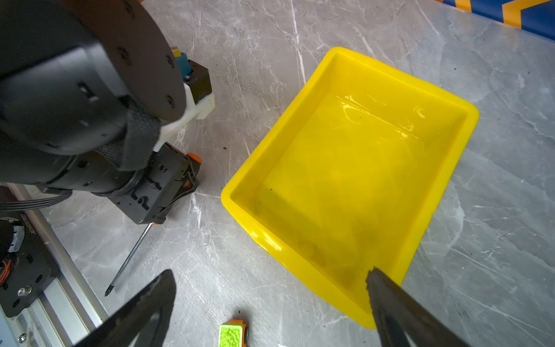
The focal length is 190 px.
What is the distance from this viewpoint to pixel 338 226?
0.255 metres

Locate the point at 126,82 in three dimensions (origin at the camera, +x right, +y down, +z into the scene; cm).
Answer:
(-5.7, -3.2, 7.6)

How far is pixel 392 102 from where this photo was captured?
0.863 feet

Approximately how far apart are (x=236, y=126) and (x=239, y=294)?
230mm

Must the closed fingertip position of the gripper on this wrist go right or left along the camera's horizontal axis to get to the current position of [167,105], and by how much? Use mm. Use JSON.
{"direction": "left", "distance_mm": 54}

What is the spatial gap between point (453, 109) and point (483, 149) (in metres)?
0.111

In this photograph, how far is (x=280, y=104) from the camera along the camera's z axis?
33.0cm

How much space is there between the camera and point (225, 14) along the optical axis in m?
0.422

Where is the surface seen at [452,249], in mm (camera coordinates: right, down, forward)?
(218, 89, 235)

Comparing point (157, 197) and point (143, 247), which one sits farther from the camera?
point (143, 247)

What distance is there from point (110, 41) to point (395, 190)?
0.303m

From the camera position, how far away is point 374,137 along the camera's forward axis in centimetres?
28.9

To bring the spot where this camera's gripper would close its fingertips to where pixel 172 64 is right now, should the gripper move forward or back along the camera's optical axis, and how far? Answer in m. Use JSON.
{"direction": "forward", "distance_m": 0.020}

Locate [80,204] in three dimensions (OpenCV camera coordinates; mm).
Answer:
(-303, 48, 306)

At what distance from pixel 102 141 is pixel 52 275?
32.1cm

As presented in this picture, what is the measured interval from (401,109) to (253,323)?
1.040ft

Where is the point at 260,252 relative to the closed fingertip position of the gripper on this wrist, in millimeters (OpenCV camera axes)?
(-17, 49, 161)

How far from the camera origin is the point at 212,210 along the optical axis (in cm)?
28.2

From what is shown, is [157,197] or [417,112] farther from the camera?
[417,112]

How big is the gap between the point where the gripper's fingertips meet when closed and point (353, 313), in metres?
0.114

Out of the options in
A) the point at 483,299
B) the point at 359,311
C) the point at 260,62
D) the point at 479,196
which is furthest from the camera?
the point at 260,62

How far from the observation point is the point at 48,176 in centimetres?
11.4

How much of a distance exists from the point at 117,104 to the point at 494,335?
1.227 feet

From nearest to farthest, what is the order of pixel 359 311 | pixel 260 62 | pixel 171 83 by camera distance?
pixel 171 83 → pixel 359 311 → pixel 260 62

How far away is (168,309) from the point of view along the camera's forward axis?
0.297ft

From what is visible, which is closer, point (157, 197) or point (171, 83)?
point (171, 83)

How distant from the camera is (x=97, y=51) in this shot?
0.227ft
